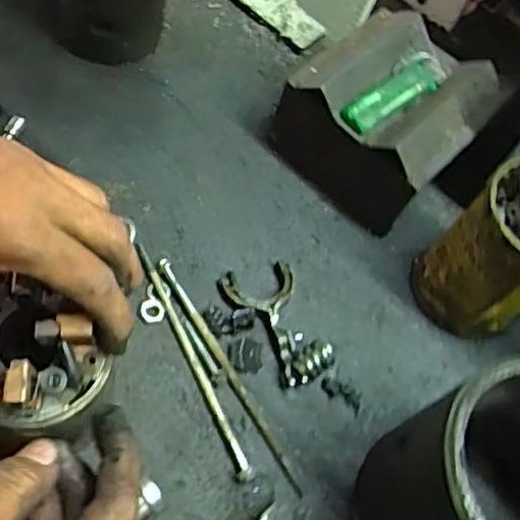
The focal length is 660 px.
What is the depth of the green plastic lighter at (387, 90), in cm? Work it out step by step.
Edges: (344, 124), (438, 61)
Real size ≈ 7.9 cm
Apparent size = √((438 - 344)² + (124 - 61)²) = 113 px
Distance = focal length · real size / apparent size = 660 · 7.9 / 113 = 46.1 cm
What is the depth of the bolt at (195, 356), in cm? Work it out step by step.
Edges: (131, 231), (250, 480)
Real size ≈ 17.6 cm
Apparent size = √((250 - 131)² + (480 - 231)²) = 276 px
Distance = focal length · real size / apparent size = 660 · 17.6 / 276 = 42.1 cm
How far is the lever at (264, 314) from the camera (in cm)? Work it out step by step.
Edges: (219, 279), (294, 388)
Real size ≈ 8.7 cm
Apparent size = √((294 - 219)² + (388 - 279)²) = 132 px
Distance = focal length · real size / apparent size = 660 · 8.7 / 132 = 43.5 cm
